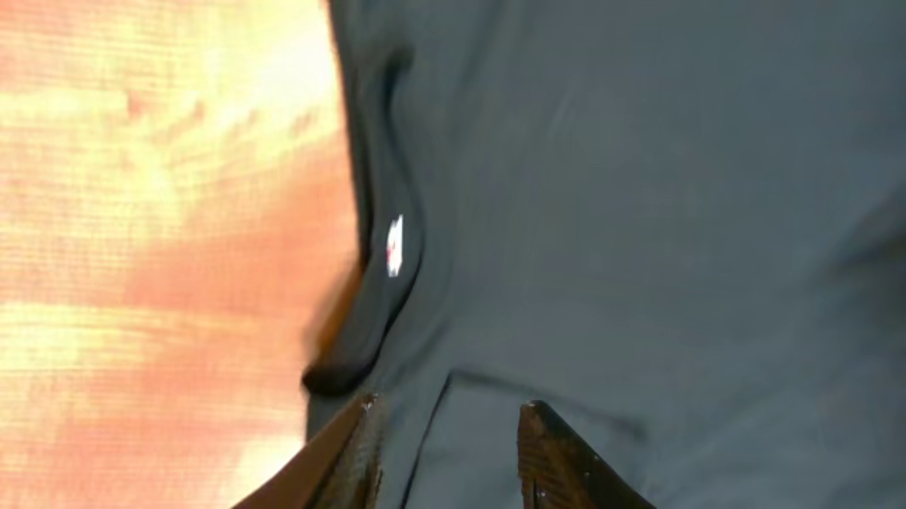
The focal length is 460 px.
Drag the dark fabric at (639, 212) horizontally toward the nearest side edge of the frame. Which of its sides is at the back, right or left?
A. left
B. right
A
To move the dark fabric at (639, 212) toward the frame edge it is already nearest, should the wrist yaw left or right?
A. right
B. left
B
